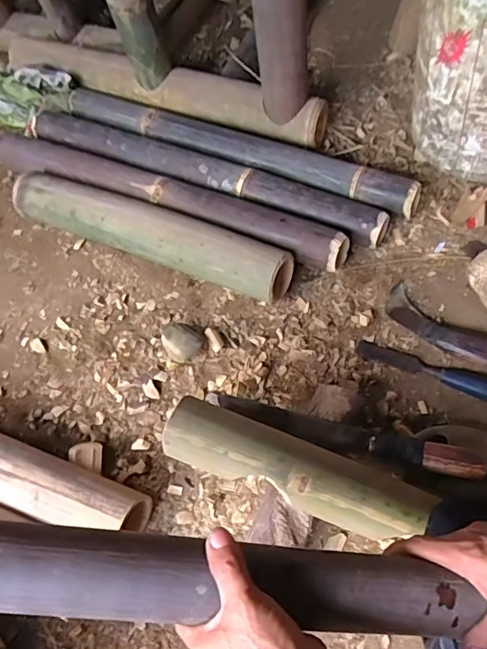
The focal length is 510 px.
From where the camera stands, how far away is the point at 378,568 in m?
0.371

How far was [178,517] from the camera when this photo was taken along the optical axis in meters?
0.658

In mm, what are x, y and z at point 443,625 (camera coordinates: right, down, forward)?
(158, 240, 356)

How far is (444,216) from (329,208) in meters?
0.194

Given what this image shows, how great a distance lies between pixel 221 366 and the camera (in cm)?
76.2

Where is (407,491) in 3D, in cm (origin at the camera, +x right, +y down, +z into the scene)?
(18.9, 19.6, 54.1)

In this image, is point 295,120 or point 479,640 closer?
point 479,640

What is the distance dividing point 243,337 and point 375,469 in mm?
298

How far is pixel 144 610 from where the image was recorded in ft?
1.127

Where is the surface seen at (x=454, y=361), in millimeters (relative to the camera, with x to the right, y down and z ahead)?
(305, 61, 700)

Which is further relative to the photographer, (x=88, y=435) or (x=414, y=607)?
(x=88, y=435)

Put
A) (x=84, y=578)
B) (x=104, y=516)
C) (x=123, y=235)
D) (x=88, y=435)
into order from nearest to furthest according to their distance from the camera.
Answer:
(x=84, y=578), (x=104, y=516), (x=88, y=435), (x=123, y=235)

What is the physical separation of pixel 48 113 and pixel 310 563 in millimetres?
952

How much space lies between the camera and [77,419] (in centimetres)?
75.3

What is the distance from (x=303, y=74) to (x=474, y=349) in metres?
0.493

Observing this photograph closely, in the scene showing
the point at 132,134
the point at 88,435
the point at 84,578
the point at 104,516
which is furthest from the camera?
the point at 132,134

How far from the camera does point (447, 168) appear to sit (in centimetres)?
85.4

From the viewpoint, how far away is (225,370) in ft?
2.487

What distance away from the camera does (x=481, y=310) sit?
29.13 inches

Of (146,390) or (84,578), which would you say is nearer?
(84,578)

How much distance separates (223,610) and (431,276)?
0.619 meters

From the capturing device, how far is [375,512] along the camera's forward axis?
513 mm

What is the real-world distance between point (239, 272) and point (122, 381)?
0.239 meters
